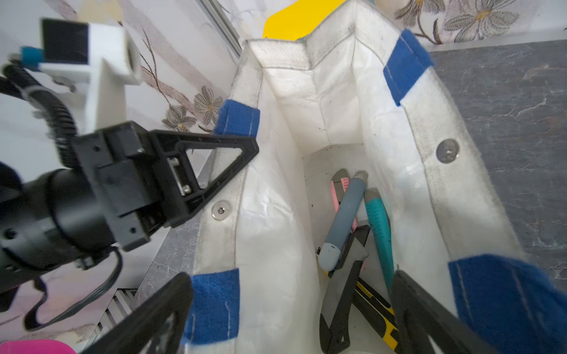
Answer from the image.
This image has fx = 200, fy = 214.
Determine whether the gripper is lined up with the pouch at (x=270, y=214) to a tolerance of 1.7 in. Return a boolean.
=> True
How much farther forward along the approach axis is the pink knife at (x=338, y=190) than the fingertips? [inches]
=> Roughly 9.5 in.
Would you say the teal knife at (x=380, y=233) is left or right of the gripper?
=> Right.
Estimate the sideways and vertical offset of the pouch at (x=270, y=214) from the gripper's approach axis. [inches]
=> 0.7 in to the left, 1.1 in down.
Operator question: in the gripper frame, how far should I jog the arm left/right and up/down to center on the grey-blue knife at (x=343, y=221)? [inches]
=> 3.2 in to the right, 4.1 in down.
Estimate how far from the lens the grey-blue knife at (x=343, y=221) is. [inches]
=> Roughly 11.6 in.
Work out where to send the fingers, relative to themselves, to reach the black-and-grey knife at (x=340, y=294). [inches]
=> 2.5 in to the right, 5.8 in down, 3.7 in forward.
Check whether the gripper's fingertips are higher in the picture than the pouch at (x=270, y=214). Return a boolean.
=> False.
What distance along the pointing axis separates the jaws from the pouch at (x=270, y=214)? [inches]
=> Roughly 3.4 in.
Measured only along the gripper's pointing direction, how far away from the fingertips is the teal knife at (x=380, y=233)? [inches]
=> Roughly 6.1 in.
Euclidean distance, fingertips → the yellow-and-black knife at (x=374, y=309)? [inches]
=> Roughly 8.6 in.
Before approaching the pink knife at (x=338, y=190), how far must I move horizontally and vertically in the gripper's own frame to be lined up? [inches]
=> 3.5 in to the right, 3.8 in down.
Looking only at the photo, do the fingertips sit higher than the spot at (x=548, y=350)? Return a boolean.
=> True.
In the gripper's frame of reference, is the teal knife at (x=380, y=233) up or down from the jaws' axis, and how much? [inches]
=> 4.3 in down.
